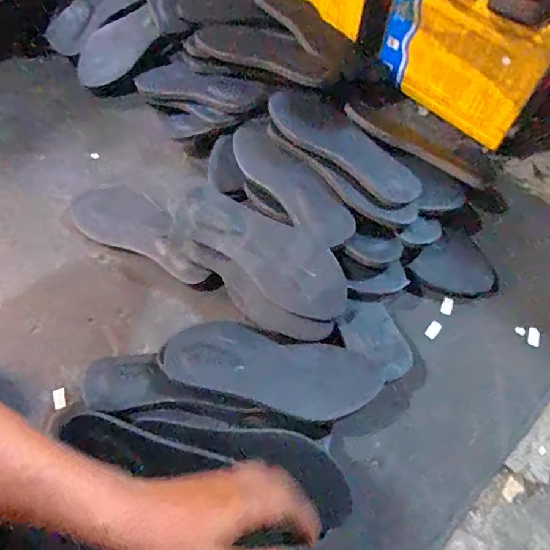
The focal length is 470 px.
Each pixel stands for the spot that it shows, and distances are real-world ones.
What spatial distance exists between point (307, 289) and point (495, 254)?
11.53 inches

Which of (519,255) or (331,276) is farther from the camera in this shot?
(519,255)

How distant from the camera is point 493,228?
67.9cm

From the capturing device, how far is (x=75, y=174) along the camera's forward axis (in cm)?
73.3

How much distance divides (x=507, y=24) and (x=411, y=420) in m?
0.537

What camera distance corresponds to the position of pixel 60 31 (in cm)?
82.1

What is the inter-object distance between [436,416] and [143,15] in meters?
0.777

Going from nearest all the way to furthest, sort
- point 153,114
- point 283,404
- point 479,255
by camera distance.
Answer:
point 283,404
point 479,255
point 153,114

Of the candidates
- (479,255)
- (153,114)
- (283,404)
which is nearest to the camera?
(283,404)

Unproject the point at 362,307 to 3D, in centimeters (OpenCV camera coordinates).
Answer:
(11.0, 4.1, 59.6)

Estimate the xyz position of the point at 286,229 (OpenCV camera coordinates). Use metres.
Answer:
(0.014, -0.057, 0.593)

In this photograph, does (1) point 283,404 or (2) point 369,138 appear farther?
(2) point 369,138

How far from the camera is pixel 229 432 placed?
1.688ft

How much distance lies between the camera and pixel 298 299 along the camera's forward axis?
58.2 centimetres

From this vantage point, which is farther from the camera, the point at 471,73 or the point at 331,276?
the point at 471,73

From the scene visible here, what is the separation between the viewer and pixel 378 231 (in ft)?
2.016

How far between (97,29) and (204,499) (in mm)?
787

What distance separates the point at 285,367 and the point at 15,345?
0.348m

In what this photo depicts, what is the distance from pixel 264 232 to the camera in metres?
0.594

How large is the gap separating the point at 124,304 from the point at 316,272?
10.33 inches

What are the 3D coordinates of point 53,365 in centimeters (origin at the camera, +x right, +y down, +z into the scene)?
(-28.0, 11.4, 59.9)

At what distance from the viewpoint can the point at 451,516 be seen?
21.38 inches

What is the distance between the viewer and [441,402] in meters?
0.604
